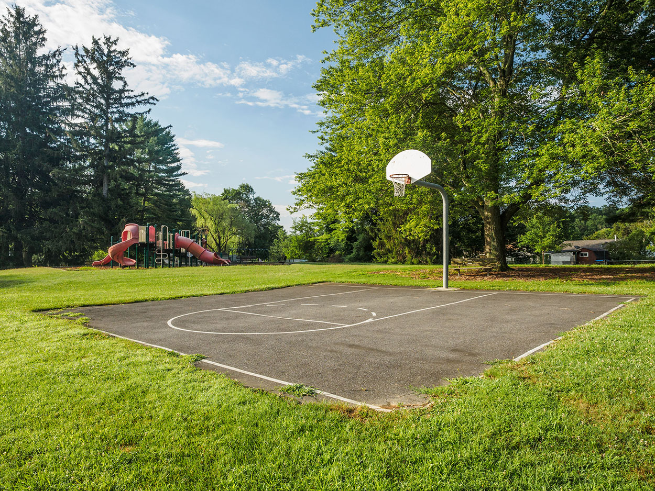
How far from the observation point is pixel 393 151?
16.6 m

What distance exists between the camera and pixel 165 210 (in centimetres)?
5034

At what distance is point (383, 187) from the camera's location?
60.8 feet

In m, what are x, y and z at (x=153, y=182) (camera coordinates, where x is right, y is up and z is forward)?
(-25.54, 9.26, 53.38)

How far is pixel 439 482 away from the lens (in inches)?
92.8

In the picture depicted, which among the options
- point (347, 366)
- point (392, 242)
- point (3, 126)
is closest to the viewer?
point (347, 366)

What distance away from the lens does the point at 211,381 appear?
4.21 m

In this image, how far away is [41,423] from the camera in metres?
3.18

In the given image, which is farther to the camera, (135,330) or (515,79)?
(515,79)

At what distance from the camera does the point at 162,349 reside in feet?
19.3

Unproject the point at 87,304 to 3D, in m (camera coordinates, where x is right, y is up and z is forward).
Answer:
(-7.51, -1.84, 11.38)

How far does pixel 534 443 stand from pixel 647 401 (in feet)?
4.86

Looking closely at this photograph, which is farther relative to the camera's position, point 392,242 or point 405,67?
point 392,242

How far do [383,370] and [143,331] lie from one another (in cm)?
532

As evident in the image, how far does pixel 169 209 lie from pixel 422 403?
5299 centimetres

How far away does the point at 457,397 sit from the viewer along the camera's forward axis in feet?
12.1

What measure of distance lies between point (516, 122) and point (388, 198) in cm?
682

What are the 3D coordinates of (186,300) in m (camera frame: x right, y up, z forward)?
(-4.95, -1.92, 12.77)

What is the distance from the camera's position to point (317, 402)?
370cm

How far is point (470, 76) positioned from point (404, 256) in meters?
19.7

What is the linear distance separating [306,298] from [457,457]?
1078 centimetres

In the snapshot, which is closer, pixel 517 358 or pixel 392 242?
pixel 517 358

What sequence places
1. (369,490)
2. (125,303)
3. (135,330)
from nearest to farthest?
(369,490) < (135,330) < (125,303)
